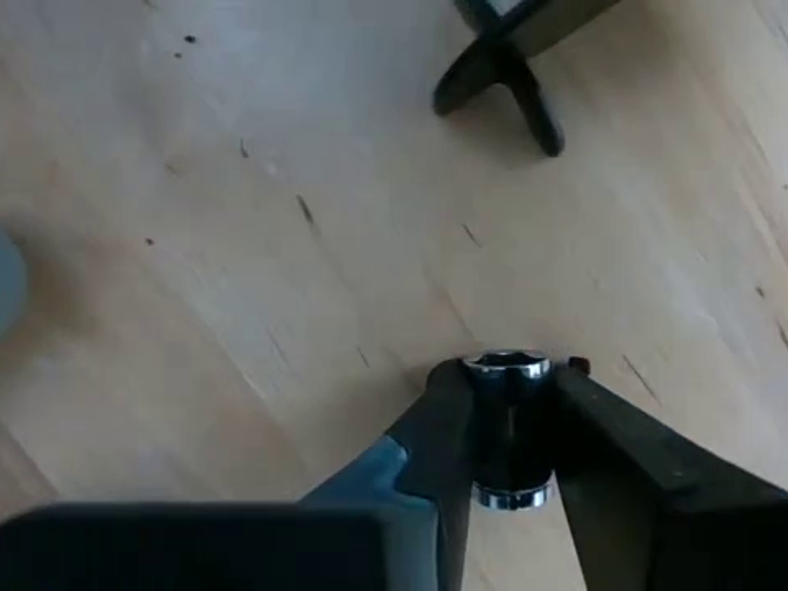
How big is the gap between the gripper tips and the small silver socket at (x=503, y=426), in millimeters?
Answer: About 20 millimeters from the small silver socket at (x=503, y=426).
